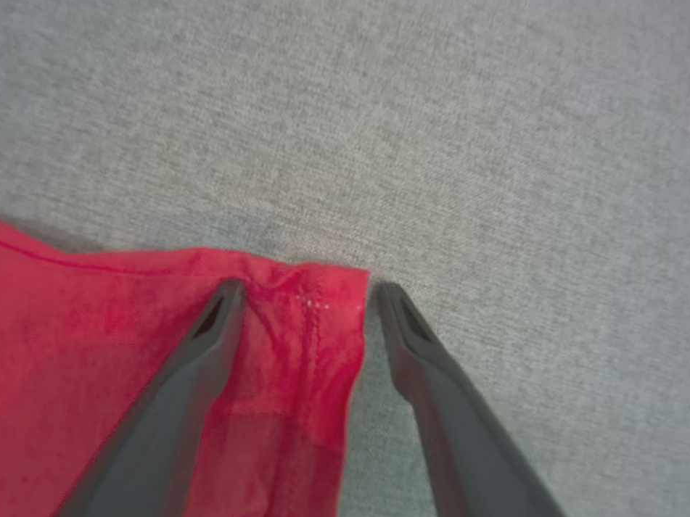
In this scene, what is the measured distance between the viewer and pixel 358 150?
0.313 ft

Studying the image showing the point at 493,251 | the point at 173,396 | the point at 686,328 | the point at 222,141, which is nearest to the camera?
the point at 173,396

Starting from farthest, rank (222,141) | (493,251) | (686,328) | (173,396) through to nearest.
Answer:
(686,328), (493,251), (222,141), (173,396)

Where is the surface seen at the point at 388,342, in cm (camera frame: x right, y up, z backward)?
(1.0, -2.0, -8.9)

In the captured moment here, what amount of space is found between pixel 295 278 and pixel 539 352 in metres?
0.077

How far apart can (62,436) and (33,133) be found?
0.072 meters

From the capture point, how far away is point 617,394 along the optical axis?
0.124m

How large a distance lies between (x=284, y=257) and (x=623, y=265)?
107 mm

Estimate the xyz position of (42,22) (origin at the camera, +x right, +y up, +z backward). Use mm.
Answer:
(-71, 56, -73)

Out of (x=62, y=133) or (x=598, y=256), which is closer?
(x=62, y=133)

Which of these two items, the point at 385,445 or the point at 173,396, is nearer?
the point at 173,396

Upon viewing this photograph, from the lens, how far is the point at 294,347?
90mm

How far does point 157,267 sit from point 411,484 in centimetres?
9.2

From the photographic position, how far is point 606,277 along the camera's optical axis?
120 mm

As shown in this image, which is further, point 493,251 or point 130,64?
point 493,251

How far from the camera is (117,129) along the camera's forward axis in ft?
0.257

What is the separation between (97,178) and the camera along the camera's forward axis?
0.077 metres

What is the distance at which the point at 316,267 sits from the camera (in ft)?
0.302

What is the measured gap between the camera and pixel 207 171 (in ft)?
0.277

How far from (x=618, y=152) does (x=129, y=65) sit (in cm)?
14.3

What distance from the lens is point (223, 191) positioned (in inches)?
3.37

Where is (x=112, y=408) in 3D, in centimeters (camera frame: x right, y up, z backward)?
(-5.5, -3.6, -7.8)

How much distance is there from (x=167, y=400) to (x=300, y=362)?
36 mm
